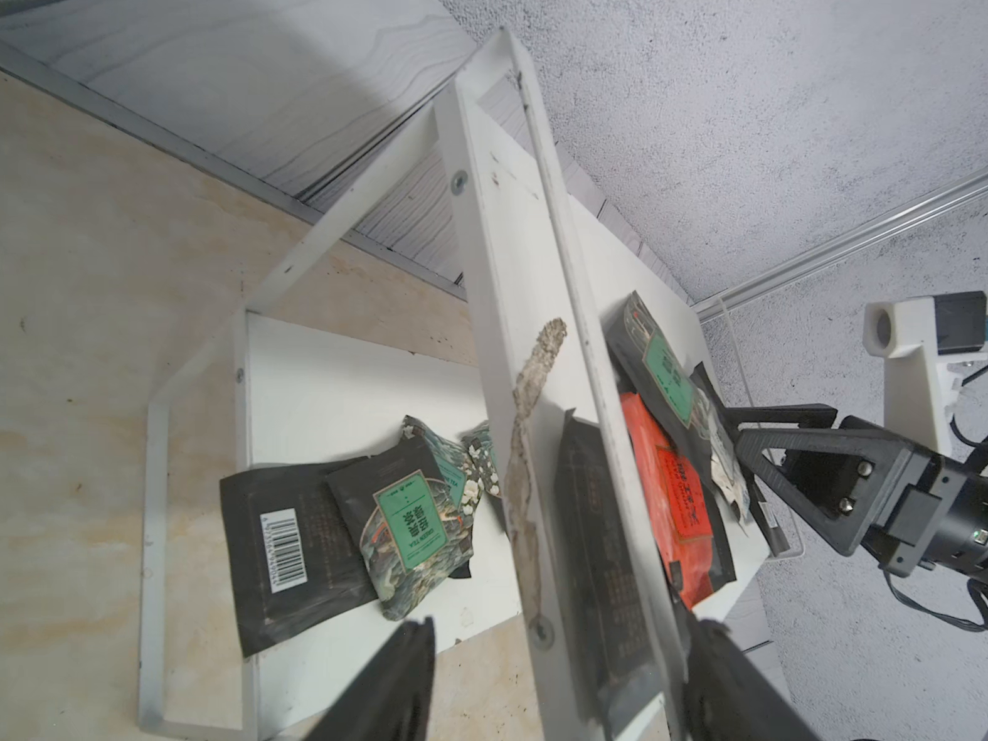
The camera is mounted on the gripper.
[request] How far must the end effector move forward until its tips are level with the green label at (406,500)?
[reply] Approx. 142 mm.
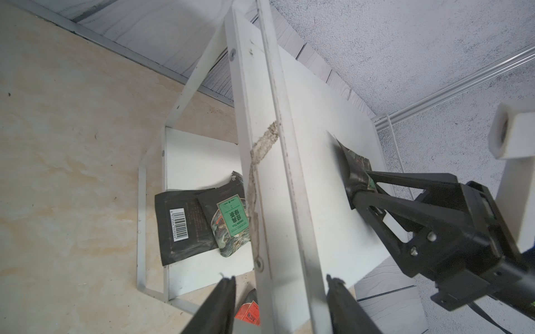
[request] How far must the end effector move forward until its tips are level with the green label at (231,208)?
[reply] Approx. 160 mm.
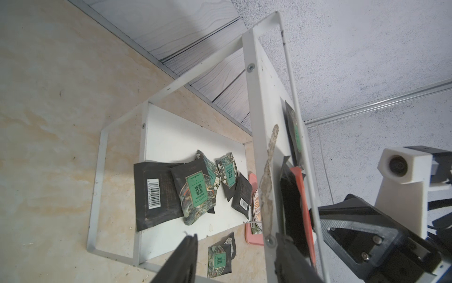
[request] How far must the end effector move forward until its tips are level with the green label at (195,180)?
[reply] Approx. 150 mm.
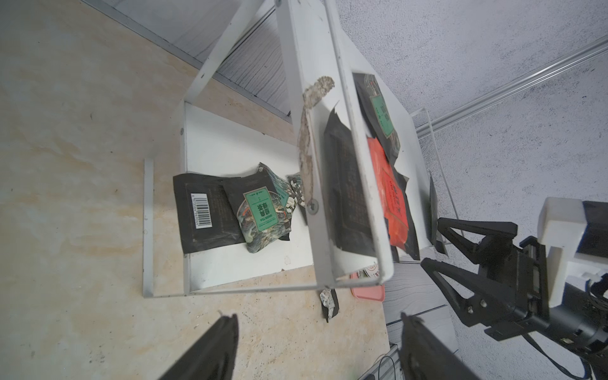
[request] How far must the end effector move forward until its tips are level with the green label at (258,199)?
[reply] Approx. 182 mm.
